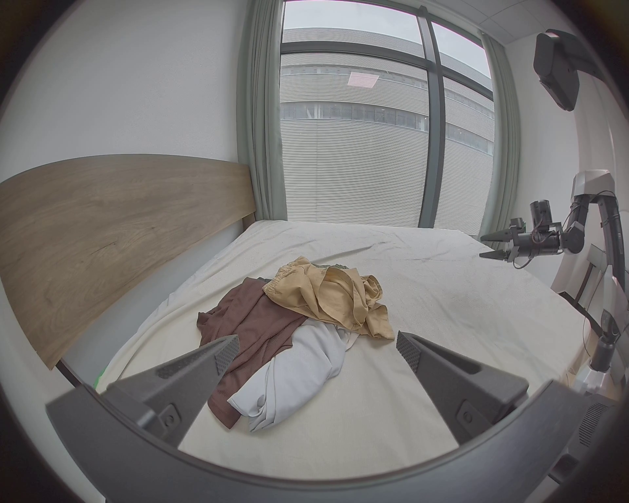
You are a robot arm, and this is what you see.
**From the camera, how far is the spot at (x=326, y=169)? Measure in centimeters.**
I'd say 136.2 cm.

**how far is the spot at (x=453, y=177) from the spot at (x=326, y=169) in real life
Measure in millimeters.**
My estimate is 1225 mm.

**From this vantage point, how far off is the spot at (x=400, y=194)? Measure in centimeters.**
143.2 cm.

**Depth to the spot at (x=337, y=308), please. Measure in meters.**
0.415 m from the camera.

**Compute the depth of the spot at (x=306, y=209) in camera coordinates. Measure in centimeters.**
Approximately 148.3 cm.

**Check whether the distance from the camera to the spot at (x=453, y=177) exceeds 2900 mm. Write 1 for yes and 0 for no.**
0

